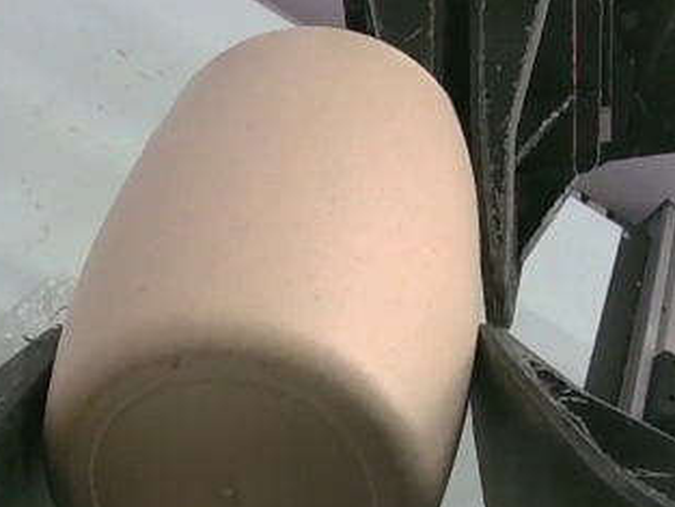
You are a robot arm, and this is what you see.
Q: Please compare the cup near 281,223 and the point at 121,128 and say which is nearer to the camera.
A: the cup near 281,223
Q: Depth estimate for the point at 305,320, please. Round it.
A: 10 cm
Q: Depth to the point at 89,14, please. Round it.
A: 71 cm
